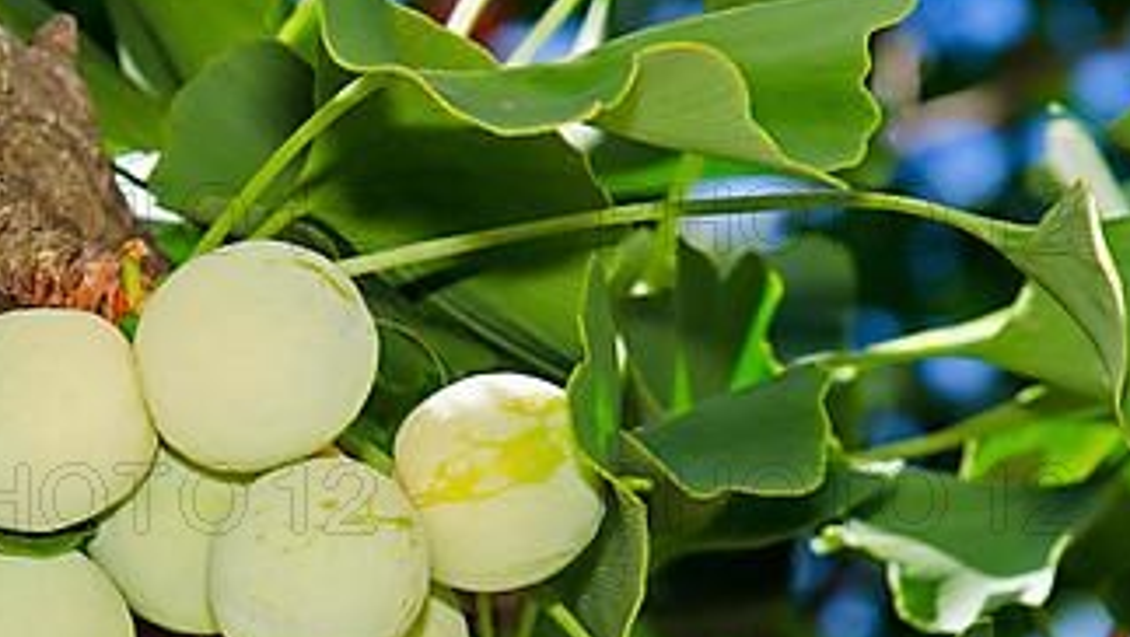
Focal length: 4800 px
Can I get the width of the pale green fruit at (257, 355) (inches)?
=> 0.9 inches, roughly.
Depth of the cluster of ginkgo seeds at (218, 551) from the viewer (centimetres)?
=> 48.7 centimetres or so.
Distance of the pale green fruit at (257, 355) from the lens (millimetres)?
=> I'd say 470 millimetres.
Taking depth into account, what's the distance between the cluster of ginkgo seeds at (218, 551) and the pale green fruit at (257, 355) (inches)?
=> It's about 1.0 inches.
